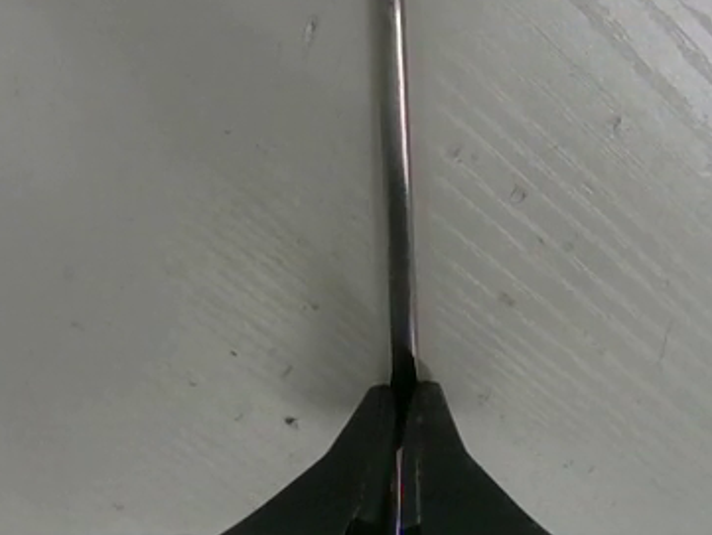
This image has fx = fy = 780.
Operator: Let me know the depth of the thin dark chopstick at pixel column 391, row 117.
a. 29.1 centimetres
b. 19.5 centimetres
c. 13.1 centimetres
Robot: c
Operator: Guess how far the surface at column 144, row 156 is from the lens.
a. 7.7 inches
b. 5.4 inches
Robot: b
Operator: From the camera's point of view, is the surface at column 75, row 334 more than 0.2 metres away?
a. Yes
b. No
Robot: b
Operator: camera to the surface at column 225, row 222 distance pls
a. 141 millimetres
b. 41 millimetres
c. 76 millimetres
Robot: a
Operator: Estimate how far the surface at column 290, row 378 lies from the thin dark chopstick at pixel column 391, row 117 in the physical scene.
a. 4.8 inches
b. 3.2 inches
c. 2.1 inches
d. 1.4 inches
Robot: c
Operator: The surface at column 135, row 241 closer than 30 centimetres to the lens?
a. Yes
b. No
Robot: a
